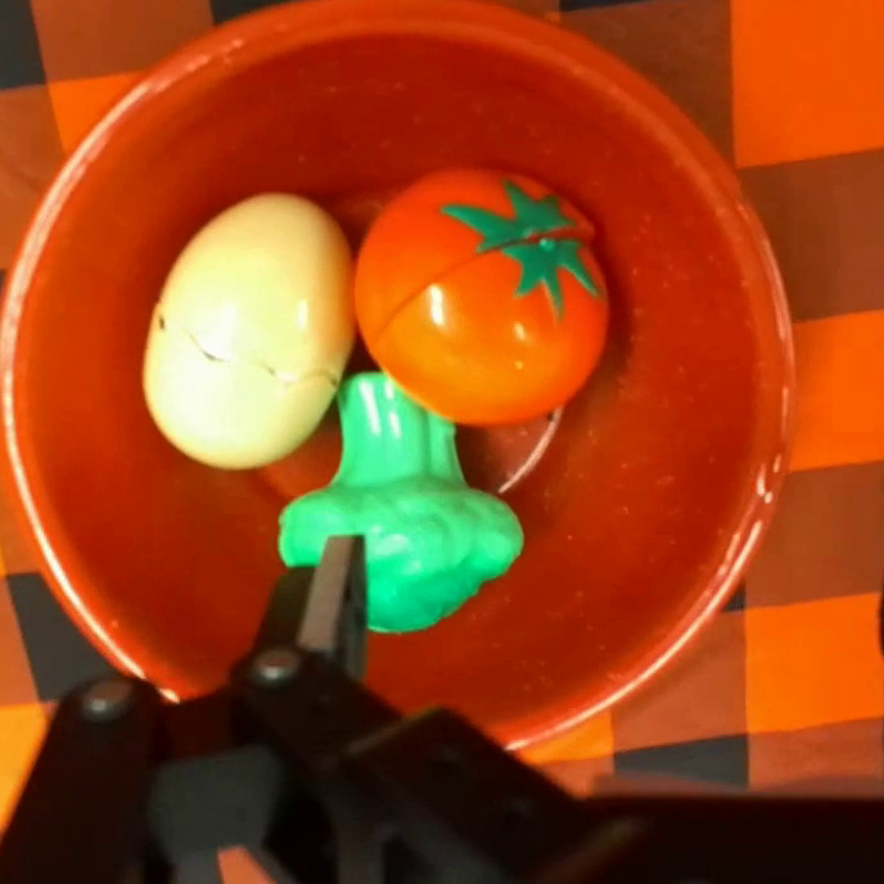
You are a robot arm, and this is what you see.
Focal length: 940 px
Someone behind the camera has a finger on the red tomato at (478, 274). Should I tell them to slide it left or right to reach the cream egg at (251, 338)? left
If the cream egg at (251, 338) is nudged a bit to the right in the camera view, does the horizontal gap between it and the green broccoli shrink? yes
